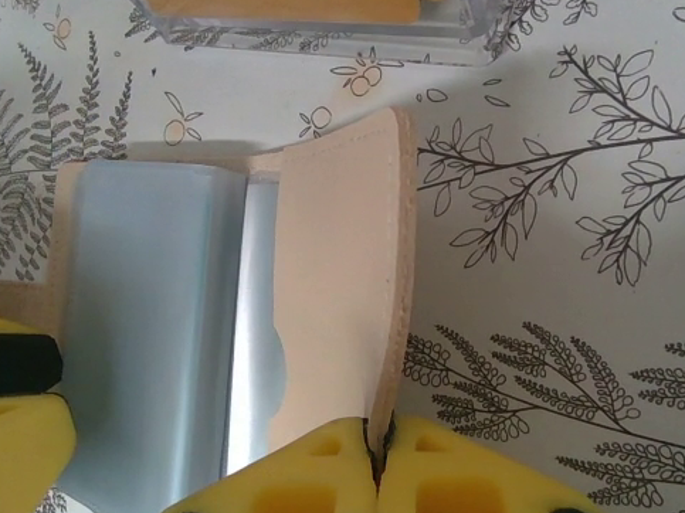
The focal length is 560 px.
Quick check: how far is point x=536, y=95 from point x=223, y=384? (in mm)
99 millimeters
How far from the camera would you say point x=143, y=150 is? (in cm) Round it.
17 centimeters
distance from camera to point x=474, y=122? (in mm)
117 millimeters
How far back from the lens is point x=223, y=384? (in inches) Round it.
5 inches
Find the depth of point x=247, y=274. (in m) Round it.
0.14 meters
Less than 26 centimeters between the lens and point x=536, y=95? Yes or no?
yes
